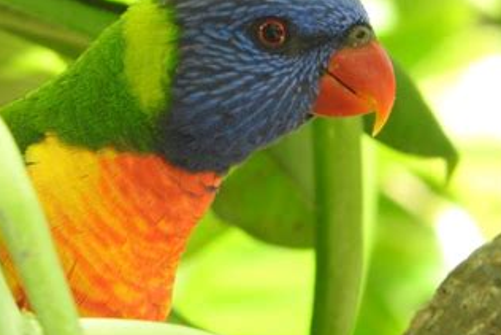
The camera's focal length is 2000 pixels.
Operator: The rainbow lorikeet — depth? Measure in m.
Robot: Maybe 0.537 m.
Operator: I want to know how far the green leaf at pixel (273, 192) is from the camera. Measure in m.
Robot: Roughly 0.551 m.
